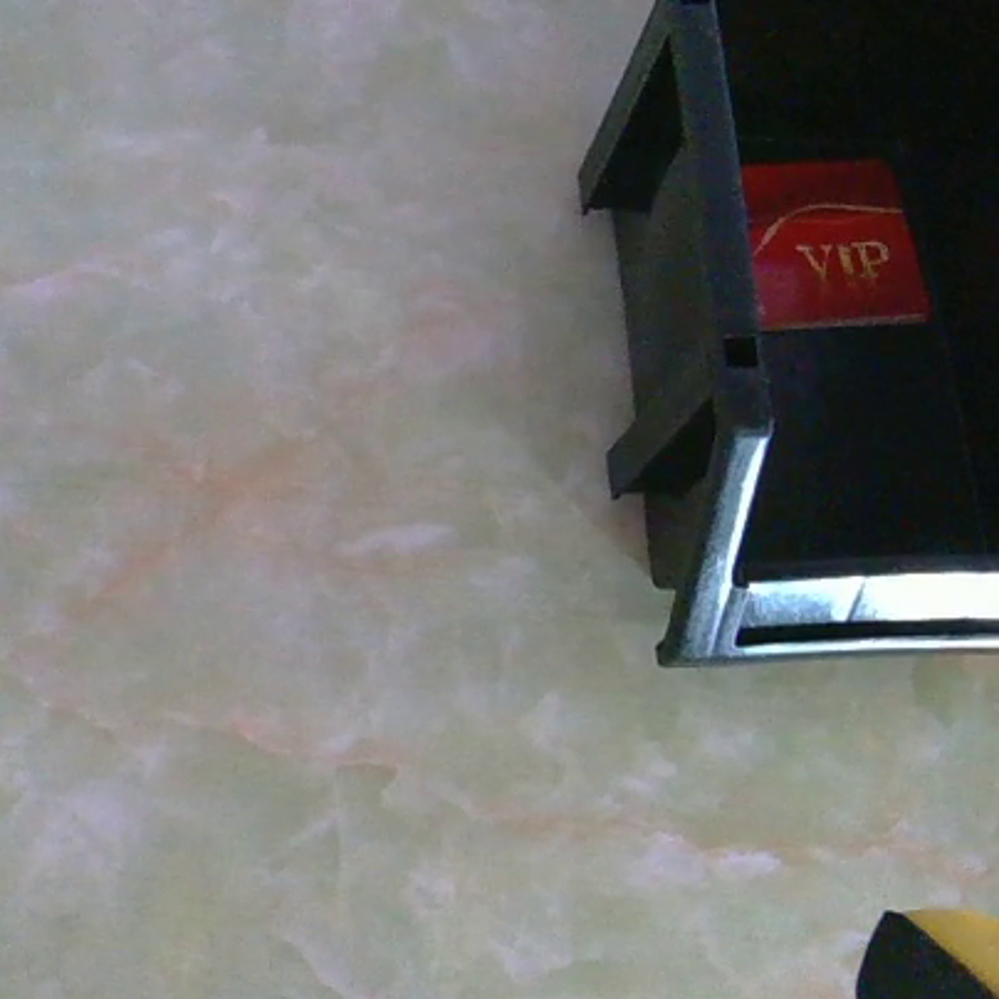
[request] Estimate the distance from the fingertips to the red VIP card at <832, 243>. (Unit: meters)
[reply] 0.271 m.
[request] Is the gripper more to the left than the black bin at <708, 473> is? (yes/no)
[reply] Yes.
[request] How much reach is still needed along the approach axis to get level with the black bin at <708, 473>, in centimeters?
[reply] 12.4 cm.
